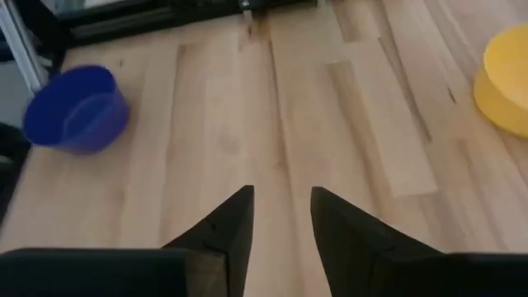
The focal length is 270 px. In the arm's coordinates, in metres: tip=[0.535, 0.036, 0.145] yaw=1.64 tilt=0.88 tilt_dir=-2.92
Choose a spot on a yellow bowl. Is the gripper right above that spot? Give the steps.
Yellow bowl: at (501, 78)
Spot straight below the gripper: (306, 252)
Error right in the image ≈ 0.195 m
Error up in the image ≈ 0.145 m
Image right, in the arm's axes = (cos(yaw), sin(yaw)) = (cos(1.64), sin(1.64)) = (-0.069, 0.998)
Image up, in the arm's axes = (-sin(yaw), cos(yaw)) = (-0.998, -0.069)
Move = error right × image right + error up × image up = 0.195 × (-0.069, 0.998) + 0.145 × (-0.998, -0.069) = (-0.158, 0.185) m
Goal = tip + move = (0.535, 0.036) + (-0.158, 0.185) = (0.377, 0.221) m
Distance to move = √((-0.158)² + 0.185²) = 0.243 m
Lined up (within 0.02 m)? 0.243 ≥ 0.02, so no
